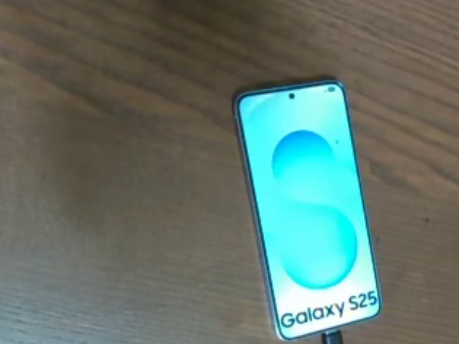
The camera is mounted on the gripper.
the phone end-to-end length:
14.6cm
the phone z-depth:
27.4cm
